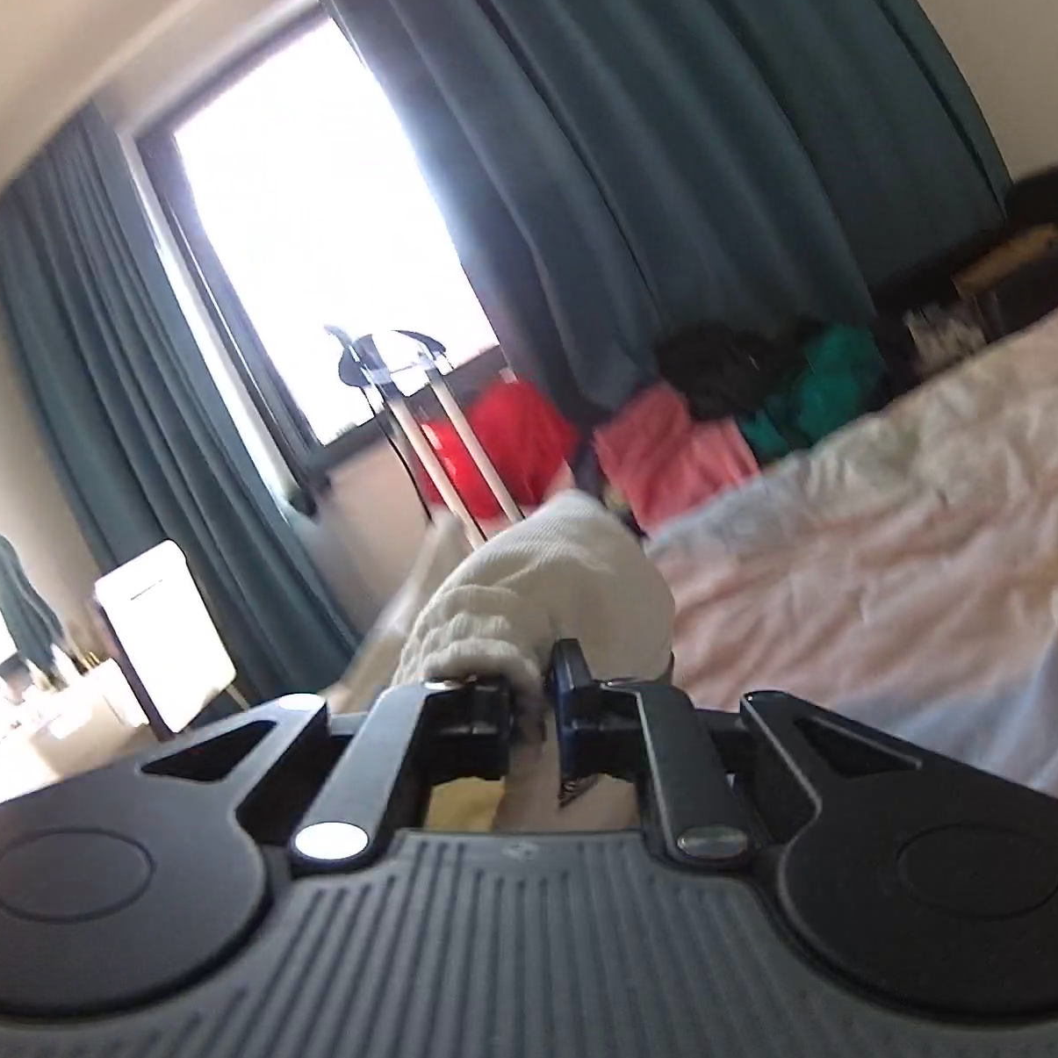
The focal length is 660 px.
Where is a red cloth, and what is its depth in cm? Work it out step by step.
Location: (667, 464)
Opposite edges: (612, 482), (722, 419)
Span in pixels = √((722 − 612)² + (482 − 419)²) = 127 px
Actual span ≈ 27.3 cm
Distance = focal length × actual span / span in pixels = 660 × 27.3 / 127 = 141.9 cm
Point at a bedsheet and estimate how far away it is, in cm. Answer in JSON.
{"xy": [984, 570], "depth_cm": 34.5}
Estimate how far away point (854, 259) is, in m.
1.480
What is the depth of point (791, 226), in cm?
150.7
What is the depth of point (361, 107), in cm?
163.2
